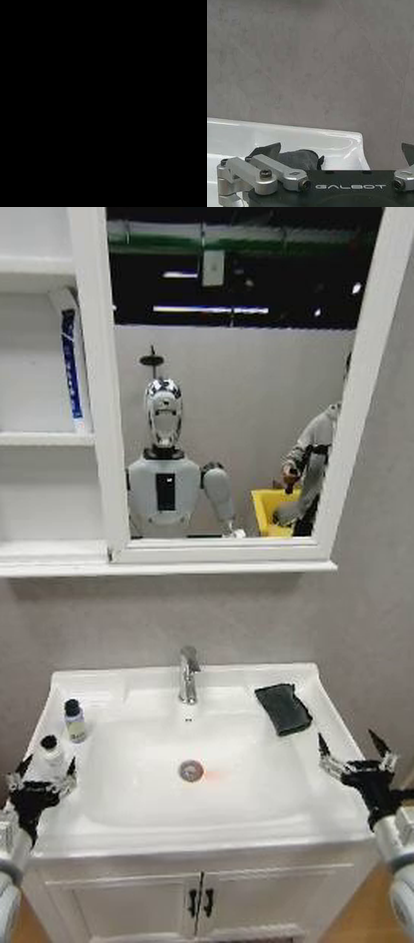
Operator: I need the actual distance from the spot at [260, 132] to the towel near [294, 158], not the on-screen one. (in meters) Answer in JSON.
Robot: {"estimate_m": 0.110}
Operator: whether the towel near [294, 158] is farther from the viewer than the spot at [328, 88]
Answer in JSON.
Robot: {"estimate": false}
Operator: i need the depth for the spot at [258, 143]
(in meters) Answer in JSON.
Robot: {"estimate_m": 0.519}
Operator: what depth is the spot at [260, 132] at
(in meters) Answer in JSON.
Robot: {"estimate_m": 0.522}
Operator: How far apart are the spot at [258, 143] and the spot at [346, 151] in real space, point to point in meters? Answer in JSON.
Robot: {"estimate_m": 0.176}
Operator: Can you tell how far the spot at [398, 76] is from the camera in meters? Answer in JSON.
Robot: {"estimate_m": 0.524}
Operator: Compute the depth of the spot at [378, 136] in camera coordinates. (in meters) Answer in JSON.
Robot: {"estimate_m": 0.552}
